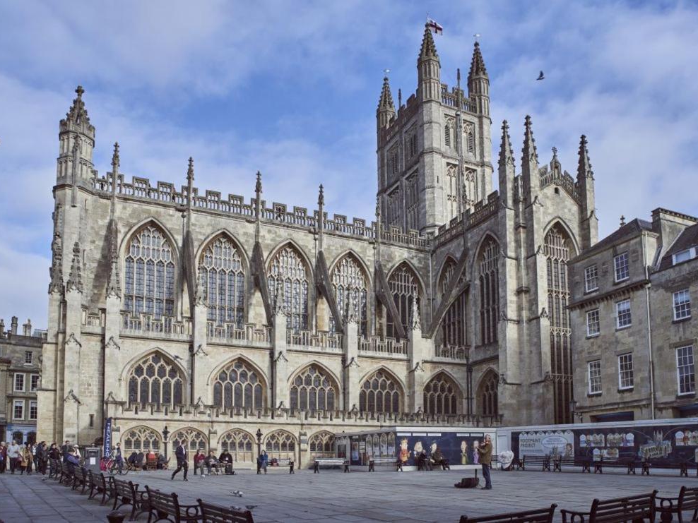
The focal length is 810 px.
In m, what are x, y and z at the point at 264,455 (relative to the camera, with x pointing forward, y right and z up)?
(31.78, -3.31, -7.63)

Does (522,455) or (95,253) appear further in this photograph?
(95,253)

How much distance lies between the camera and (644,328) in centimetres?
3136

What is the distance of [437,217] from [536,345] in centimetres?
1649

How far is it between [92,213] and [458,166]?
87.0 feet

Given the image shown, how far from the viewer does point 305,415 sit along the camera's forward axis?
38.6 meters

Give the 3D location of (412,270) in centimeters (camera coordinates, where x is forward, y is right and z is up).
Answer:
(5043, 400, -57)

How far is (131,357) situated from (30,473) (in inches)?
271

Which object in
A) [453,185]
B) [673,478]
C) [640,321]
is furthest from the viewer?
[453,185]

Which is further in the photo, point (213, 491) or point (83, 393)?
point (83, 393)

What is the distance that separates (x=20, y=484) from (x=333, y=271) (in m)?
25.8

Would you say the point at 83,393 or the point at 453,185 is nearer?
the point at 83,393

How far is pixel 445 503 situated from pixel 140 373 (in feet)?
81.9

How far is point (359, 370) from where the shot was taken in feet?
139

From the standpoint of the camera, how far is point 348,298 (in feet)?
156

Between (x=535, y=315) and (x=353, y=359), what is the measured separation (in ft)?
31.7

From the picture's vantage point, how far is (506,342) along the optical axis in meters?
41.2

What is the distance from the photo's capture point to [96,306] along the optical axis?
40.2 meters

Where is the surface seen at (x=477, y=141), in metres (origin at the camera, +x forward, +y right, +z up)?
(58.88, 9.39, 8.79)

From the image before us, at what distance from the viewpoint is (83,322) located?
36.7m

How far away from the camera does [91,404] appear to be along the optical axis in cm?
3594

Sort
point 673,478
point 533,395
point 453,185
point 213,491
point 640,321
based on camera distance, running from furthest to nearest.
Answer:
point 453,185 > point 533,395 > point 640,321 > point 673,478 > point 213,491

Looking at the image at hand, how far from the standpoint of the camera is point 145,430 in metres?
35.1
